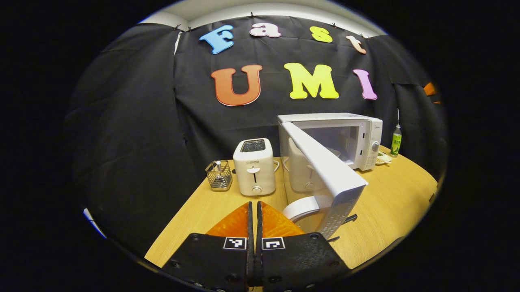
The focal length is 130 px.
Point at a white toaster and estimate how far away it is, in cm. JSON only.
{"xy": [255, 166], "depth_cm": 34.1}
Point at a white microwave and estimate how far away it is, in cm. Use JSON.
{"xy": [365, 134], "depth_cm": 34.7}
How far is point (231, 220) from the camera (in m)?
0.10
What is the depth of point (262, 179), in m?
0.36
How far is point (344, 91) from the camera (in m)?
0.62
